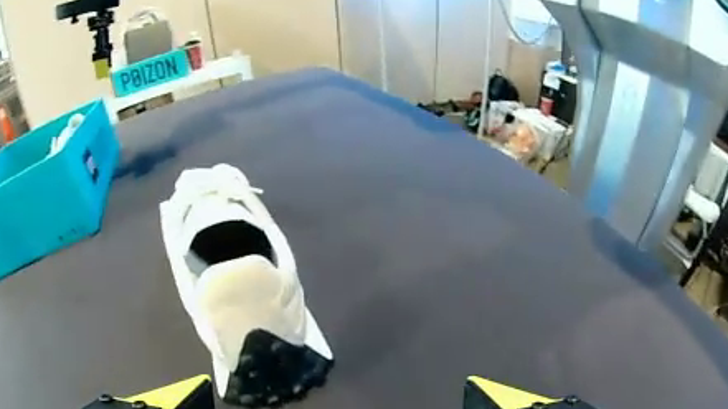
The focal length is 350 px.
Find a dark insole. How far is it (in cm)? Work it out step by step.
Pixel: (228, 241)
Edge pixels: (192, 243), (268, 241)
Size in the image = √((268 − 192)² + (243 − 241)²) = 76 px
Real size ≈ 5.8 cm
Distance = focal length × real size / size in the image = 350 × 5.8 / 76 = 26.7 cm
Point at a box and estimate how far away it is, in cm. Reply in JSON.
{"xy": [48, 193], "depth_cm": 35.5}
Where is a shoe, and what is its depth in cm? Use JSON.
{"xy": [231, 315], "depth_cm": 19.0}
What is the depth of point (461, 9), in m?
2.070
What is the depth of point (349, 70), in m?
2.167
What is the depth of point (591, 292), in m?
0.294
